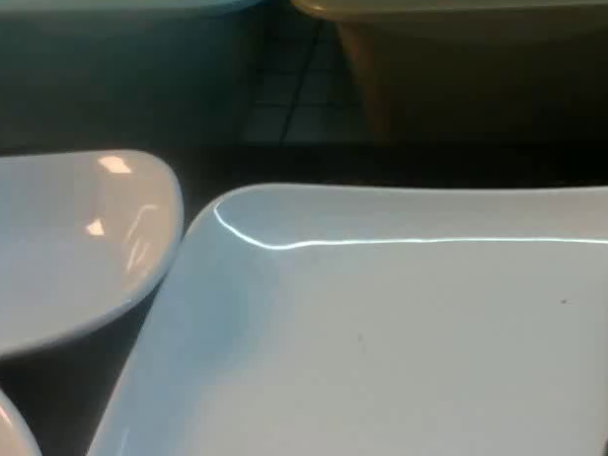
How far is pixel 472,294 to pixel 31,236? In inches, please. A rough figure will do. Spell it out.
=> eight inches
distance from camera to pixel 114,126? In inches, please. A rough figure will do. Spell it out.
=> eighteen inches
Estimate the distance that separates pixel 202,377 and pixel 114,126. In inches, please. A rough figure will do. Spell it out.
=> seven inches
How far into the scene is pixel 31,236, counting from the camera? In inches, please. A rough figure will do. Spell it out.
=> sixteen inches
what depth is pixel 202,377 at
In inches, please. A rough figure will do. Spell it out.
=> thirteen inches
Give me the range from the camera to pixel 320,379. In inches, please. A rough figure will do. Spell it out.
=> thirteen inches
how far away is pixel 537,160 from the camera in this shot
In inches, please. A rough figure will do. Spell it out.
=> sixteen inches
